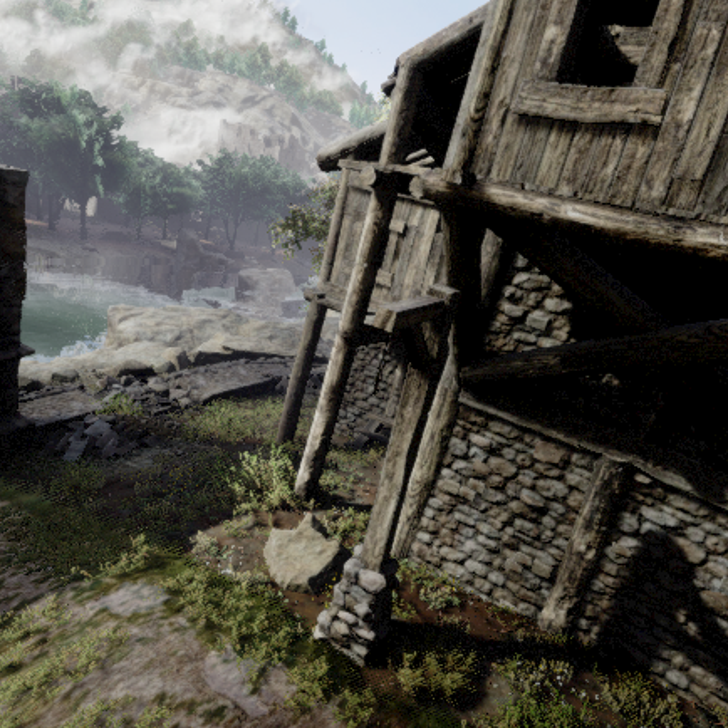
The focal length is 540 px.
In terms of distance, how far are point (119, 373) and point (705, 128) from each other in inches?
727

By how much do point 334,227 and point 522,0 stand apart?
7422 mm

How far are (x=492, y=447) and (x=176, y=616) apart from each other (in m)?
4.89

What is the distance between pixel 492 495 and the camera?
8.23m

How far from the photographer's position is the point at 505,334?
25.8 ft

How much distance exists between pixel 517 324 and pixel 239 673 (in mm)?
5676

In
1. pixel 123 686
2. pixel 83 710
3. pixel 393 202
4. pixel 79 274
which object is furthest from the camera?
pixel 79 274

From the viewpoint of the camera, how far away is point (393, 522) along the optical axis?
655cm

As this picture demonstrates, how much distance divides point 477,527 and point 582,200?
5257mm

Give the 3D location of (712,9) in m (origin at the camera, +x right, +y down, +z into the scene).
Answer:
(2.90, -2.97, 4.44)

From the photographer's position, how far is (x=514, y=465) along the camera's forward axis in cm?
800

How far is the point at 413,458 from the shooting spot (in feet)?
21.0

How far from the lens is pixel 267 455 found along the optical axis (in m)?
12.7

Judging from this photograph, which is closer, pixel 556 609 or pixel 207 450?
pixel 556 609

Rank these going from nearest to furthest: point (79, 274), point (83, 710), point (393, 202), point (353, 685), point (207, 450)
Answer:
point (83, 710), point (353, 685), point (393, 202), point (207, 450), point (79, 274)

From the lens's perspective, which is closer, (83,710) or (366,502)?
(83,710)

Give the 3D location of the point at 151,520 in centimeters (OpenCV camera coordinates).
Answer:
(-363, 266, 919)

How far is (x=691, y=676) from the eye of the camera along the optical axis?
279 inches

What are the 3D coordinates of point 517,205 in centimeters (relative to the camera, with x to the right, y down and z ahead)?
(153, -159, 533)

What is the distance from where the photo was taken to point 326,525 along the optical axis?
9707 millimetres

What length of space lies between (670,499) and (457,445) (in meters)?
2.89

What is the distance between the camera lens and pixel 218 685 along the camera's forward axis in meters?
5.99

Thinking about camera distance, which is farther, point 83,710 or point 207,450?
point 207,450
